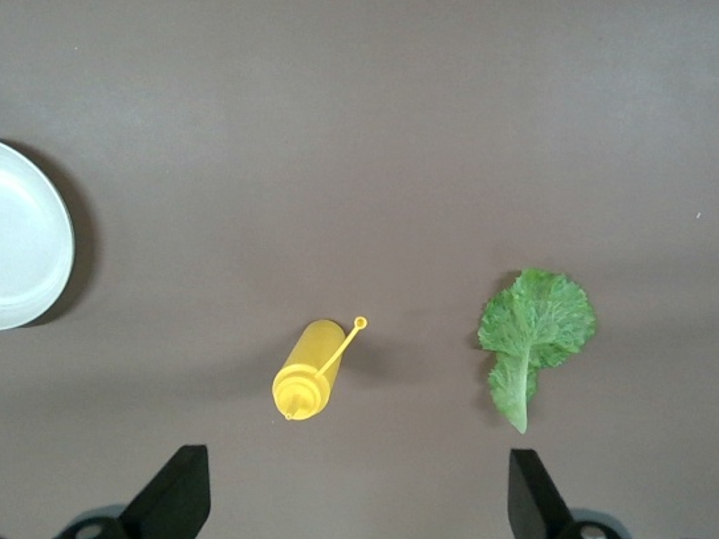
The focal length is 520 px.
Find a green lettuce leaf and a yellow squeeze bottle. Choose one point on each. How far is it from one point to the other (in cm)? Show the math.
Green lettuce leaf: pixel (535, 332), depth ≈ 53.7 cm
Yellow squeeze bottle: pixel (308, 371), depth ≈ 42.2 cm
Gap across the image ≈ 21.8 cm
Depth gap = 53.7 − 42.2 = 11.5 cm
Distance = √(gap across the image² + depth gap²) = √(21.8² + 11.5²) = 24.6 cm
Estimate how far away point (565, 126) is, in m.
0.519
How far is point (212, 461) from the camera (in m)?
0.589
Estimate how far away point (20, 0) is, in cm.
49.2
